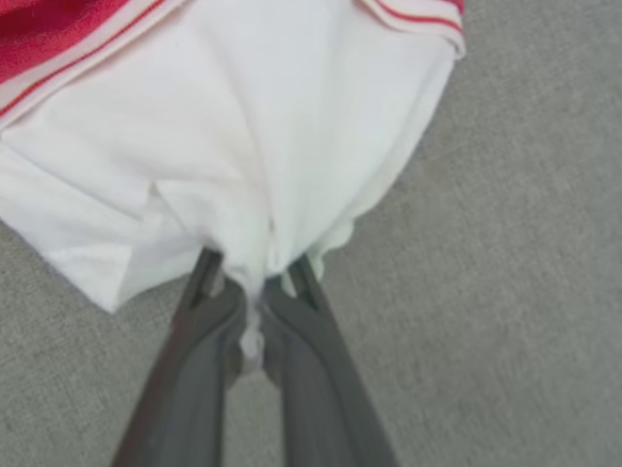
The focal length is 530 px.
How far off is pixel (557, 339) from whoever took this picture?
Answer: 21.5 cm
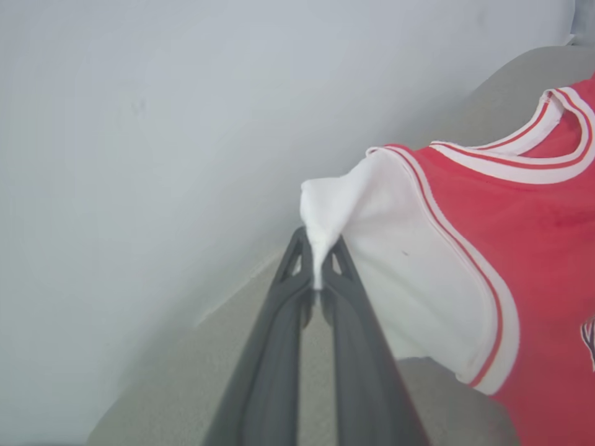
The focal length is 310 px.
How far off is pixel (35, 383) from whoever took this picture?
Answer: 58.5 cm
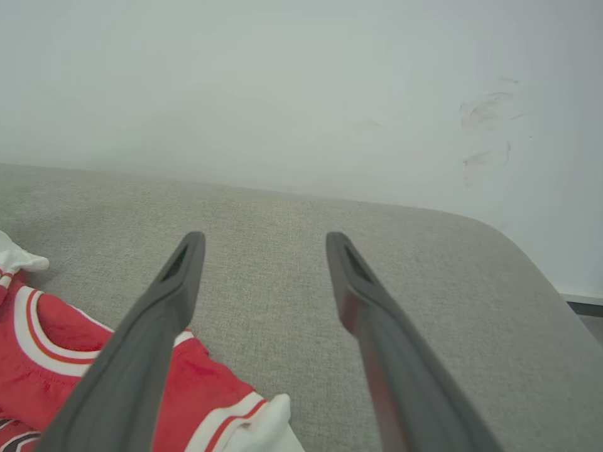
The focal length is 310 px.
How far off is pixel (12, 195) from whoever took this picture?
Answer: 37.1 cm
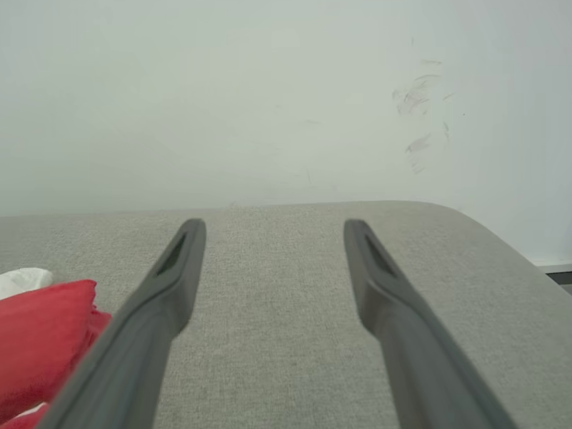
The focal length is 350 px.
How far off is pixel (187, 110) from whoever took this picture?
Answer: 57.0 cm
